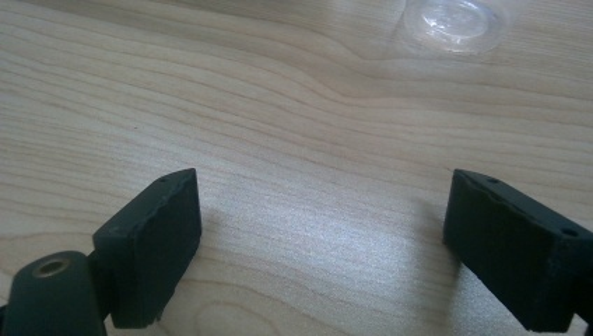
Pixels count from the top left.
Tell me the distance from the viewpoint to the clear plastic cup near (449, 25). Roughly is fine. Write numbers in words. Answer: Fifteen centimetres.
